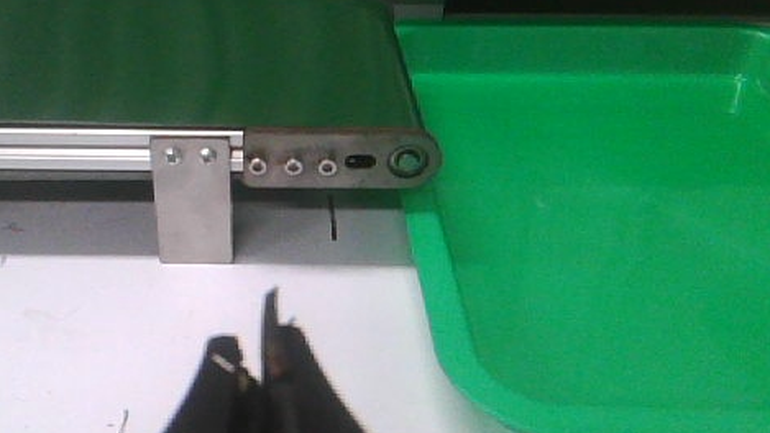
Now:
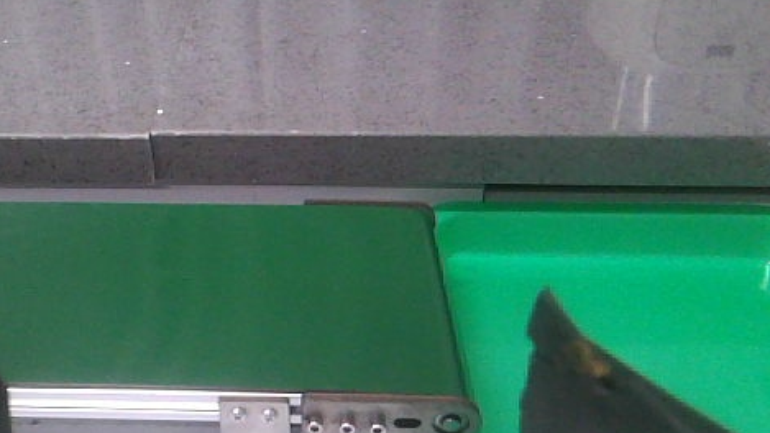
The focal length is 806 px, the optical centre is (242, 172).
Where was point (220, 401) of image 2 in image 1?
[152, 140]
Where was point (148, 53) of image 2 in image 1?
out of view
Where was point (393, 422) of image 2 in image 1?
[344, 160]
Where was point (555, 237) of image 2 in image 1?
[518, 52]
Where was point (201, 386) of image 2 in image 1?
[129, 124]
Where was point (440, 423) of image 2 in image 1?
[397, 163]
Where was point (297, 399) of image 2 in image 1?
[239, 137]
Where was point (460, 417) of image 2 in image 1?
[418, 153]
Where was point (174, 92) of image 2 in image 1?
out of view
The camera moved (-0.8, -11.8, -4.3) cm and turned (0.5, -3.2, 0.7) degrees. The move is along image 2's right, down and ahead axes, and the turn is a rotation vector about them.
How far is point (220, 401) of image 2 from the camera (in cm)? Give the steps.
Match in image 1: (152, 140)
Lens distortion: small
Corrected for the turn = (152, 140) rotated by (-0.5, 3.2, -0.7) degrees = (197, 148)
Shift in y = 148 - 401 = -253 px
Pixels from centre = 148 - 172 = -24 px
Depth = (focal length · move down - pixels from centre · move ahead) / shift = (806 · (-11.8) - (-24) · (-4.3)) / (-253) = (-9510.8 - 103.2) / (-253) = -9614 / (-253) = 38.0 cm
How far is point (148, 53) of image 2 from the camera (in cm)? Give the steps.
Match in image 1: out of view, so can't triangulate
Depth by eye ≈ 64.6 cm
